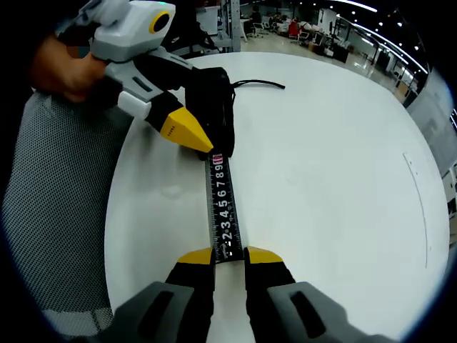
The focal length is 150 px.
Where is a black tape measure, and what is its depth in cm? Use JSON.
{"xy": [224, 228], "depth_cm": 12.4}
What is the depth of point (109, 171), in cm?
18.4
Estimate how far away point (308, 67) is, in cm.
32.6
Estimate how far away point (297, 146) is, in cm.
18.3
